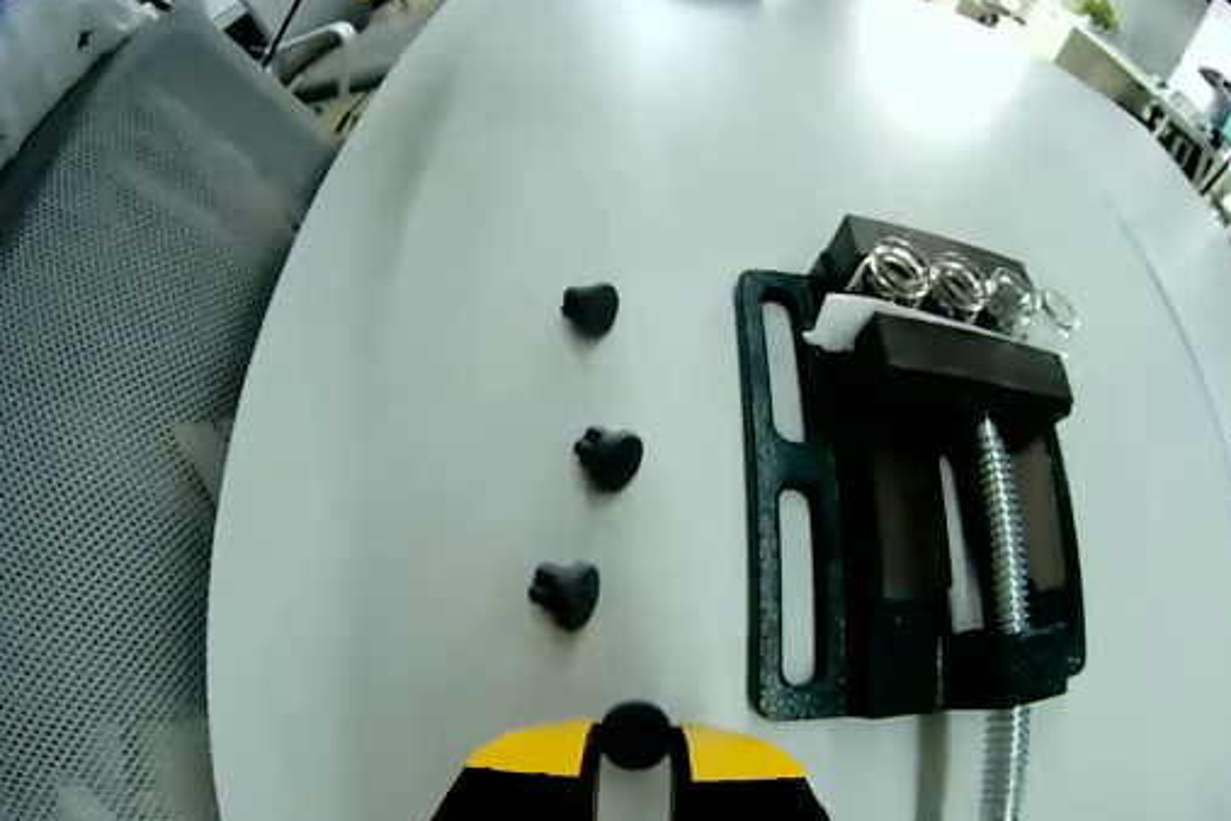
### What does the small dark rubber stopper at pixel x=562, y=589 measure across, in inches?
0.7 inches.

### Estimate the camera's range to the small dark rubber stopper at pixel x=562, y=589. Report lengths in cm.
13.2 centimetres.

